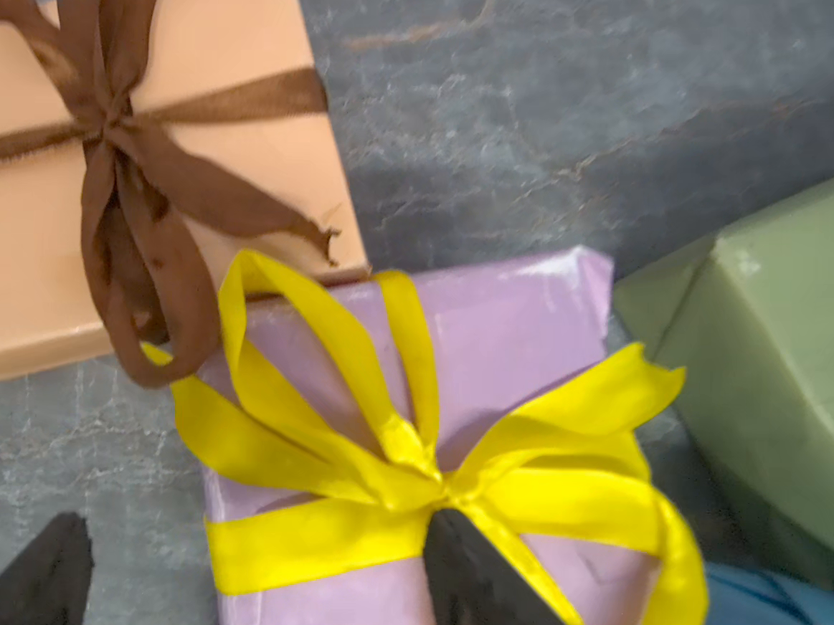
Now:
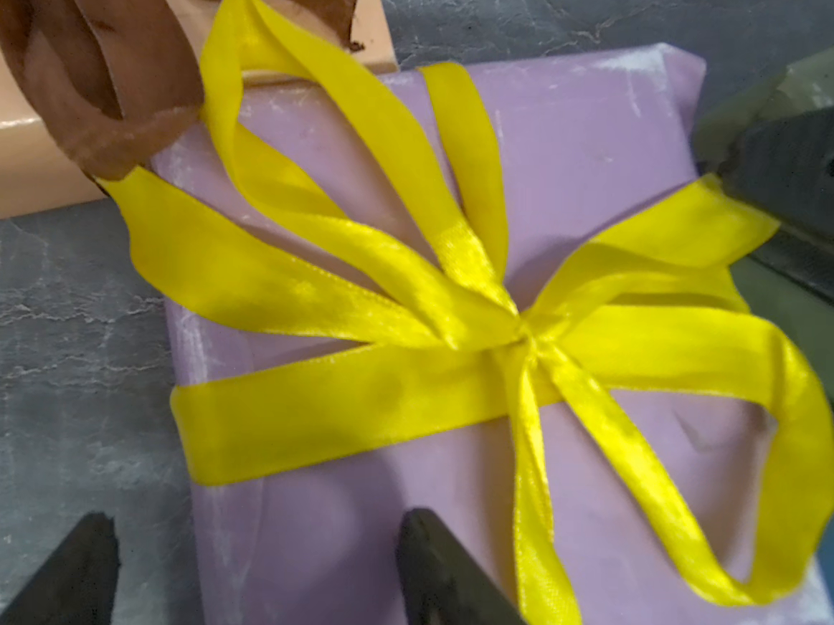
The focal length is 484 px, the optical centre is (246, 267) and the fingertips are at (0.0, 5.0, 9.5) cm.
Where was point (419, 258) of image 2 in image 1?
[362, 444]
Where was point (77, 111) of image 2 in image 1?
[136, 328]
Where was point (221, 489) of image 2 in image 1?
[234, 598]
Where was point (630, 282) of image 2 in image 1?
[539, 451]
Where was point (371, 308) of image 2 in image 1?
[332, 475]
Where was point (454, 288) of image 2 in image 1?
[389, 464]
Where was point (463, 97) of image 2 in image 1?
[409, 306]
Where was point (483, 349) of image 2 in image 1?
[413, 508]
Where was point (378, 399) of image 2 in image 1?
[344, 535]
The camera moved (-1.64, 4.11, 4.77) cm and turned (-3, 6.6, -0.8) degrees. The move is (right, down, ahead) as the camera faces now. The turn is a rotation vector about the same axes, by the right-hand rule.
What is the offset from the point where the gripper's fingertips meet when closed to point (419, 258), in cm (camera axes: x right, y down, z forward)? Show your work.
Match in image 1: (362, 444)
Lens distortion: small, but non-square pixels can throw off triangulation
Estimated depth ~ 9.4 cm
Right of the camera = (x - centre x) * depth / focal length = (419 - 246) * 9.4 / 484 = 3.4 cm
Down from the camera = (y - centre y) * depth / focal length = (258 - 267) * 9.4 / 484 = -0.2 cm
From the fingertips = (right, down, depth) - fingertips = (3.4, -0.2, 9.4) - (0.0, 5.0, 9.5) = (3.4, -5.2, -0.1) cm
If I closed now, would that point be between the fingertips? no
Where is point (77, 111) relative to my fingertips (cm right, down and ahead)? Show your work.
Match in image 1: (136, 328)
Lens distortion: small, but non-square pixels can throw off triangulation
Estimated depth ~ 10.4 cm
Right of the camera ~ -3.7 cm
Down from the camera ~ -3.1 cm
From the fingertips = (right, down, depth) - fingertips = (-3.7, -3.1, 10.4) - (0.0, 5.0, 9.5) = (-3.7, -8.1, 0.9) cm
If I closed now, would that point be between the fingertips? no
